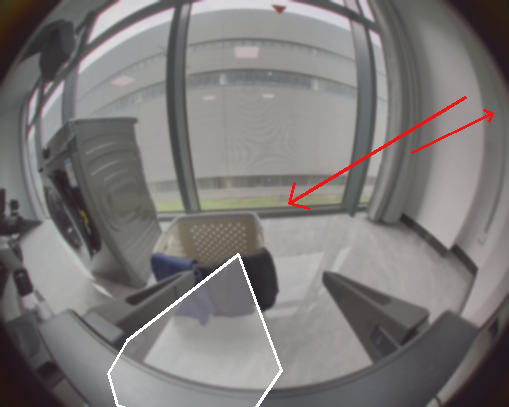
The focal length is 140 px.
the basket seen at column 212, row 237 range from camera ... 62 centimetres
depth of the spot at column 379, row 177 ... 93 centimetres
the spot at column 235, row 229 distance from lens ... 61 centimetres
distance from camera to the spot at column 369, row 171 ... 107 centimetres
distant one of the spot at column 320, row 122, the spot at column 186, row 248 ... the spot at column 320, row 122
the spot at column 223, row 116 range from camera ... 88 centimetres
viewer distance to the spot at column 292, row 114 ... 90 centimetres
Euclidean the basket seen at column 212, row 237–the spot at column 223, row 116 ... 83 centimetres
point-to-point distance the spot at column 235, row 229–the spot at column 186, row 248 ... 25 centimetres
